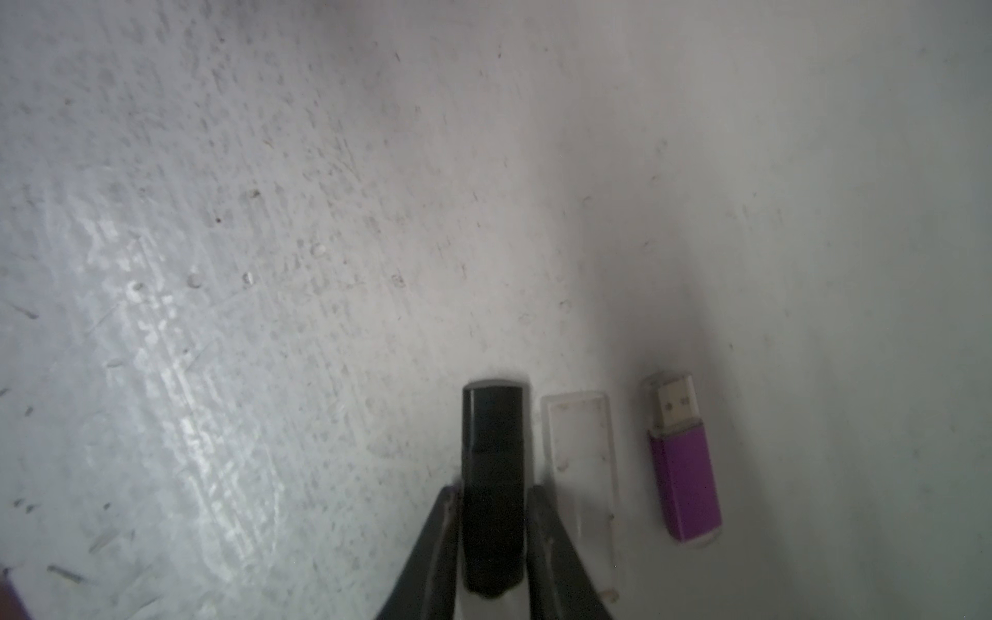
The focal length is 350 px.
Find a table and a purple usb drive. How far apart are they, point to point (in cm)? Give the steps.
Table: pixel (269, 241), depth ≈ 9.0 cm
Purple usb drive: pixel (685, 471), depth ≈ 10.8 cm
Difference in the image plane ≈ 13.3 cm
Depth difference = 10.8 − 9.0 = 1.8 cm
Total distance = √(difference in the image plane² + depth difference²) = √(13.3² + 1.8²) = 13.4 cm
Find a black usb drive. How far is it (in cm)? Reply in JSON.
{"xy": [492, 424], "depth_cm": 9.4}
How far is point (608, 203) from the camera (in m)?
0.113
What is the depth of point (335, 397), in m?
0.093
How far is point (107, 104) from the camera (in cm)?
8.3
